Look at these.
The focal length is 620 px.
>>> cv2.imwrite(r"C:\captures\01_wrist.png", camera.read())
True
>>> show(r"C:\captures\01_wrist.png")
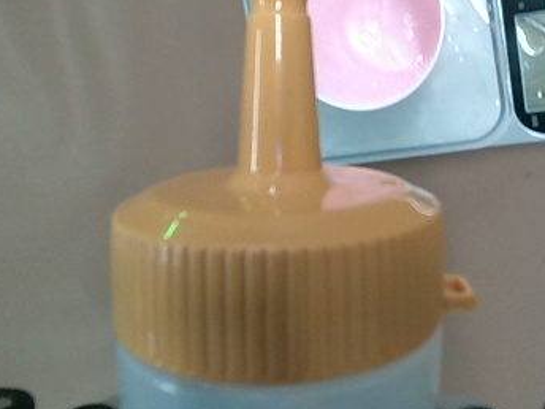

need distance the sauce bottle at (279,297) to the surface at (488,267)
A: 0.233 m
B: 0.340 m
B
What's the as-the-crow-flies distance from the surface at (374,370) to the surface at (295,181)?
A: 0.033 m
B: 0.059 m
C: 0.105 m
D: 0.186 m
A
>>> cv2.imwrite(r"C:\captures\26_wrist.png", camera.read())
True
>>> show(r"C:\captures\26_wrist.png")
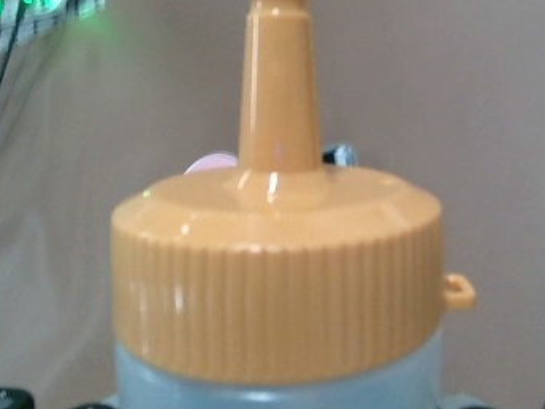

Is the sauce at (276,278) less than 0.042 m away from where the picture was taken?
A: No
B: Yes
A
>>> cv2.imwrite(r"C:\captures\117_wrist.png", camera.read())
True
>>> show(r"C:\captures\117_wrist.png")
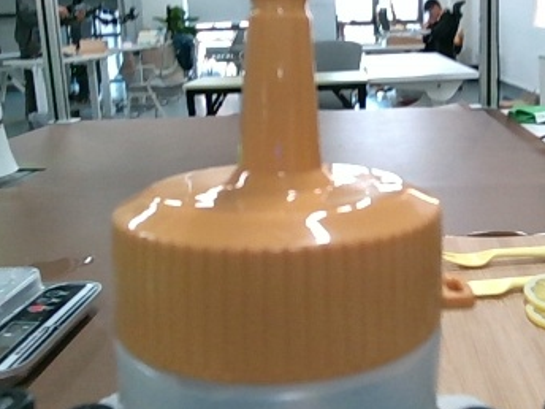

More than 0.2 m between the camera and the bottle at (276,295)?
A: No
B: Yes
A
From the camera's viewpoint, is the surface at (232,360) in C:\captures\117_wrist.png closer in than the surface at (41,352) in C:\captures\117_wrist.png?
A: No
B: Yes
B
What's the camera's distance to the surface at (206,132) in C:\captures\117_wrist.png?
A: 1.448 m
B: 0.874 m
A
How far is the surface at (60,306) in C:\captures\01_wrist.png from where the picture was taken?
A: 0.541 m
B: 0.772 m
A
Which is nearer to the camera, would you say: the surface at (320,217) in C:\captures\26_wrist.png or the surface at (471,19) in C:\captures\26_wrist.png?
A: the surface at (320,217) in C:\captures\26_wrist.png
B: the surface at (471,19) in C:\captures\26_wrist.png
A
